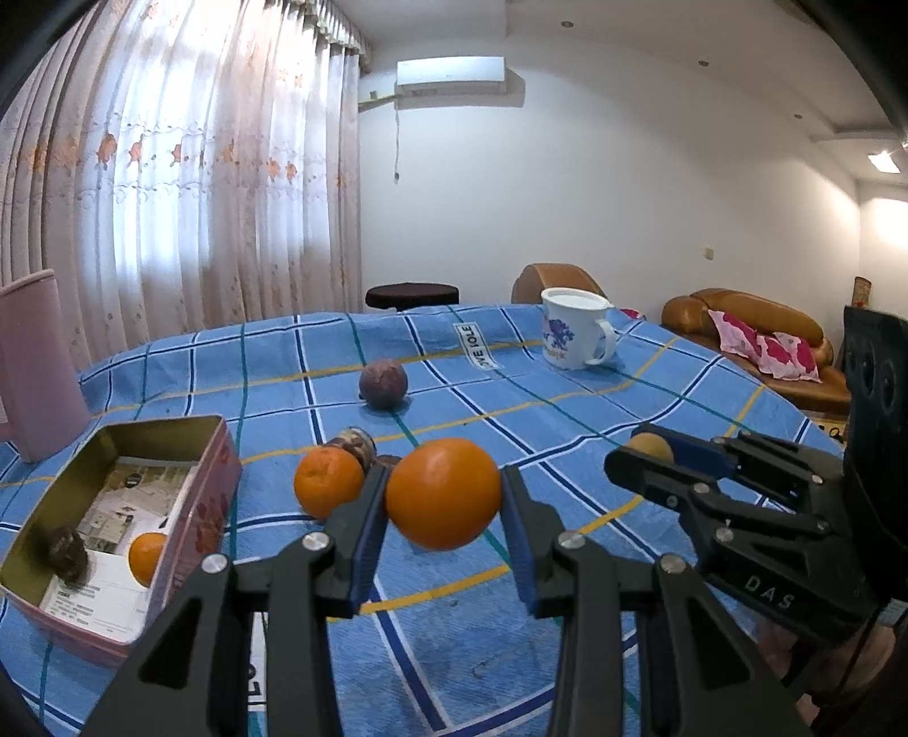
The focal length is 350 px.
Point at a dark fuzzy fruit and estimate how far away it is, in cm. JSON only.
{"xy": [383, 382], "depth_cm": 32.8}
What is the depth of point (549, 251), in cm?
237.4
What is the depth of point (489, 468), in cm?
11.0
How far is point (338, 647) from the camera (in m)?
0.123
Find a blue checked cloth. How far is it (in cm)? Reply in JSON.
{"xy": [446, 661], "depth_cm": 11.9}
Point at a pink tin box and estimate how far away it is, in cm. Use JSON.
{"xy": [203, 533], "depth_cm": 15.3}
